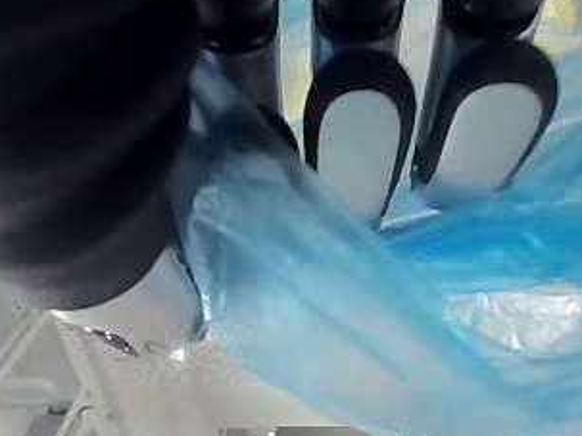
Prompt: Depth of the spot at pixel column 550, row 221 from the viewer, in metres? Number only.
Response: 0.130

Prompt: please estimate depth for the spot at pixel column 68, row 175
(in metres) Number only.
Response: 0.064

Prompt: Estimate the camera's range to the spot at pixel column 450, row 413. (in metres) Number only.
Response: 0.112

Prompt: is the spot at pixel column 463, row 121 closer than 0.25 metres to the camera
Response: yes

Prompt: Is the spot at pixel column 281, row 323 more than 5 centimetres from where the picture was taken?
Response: yes

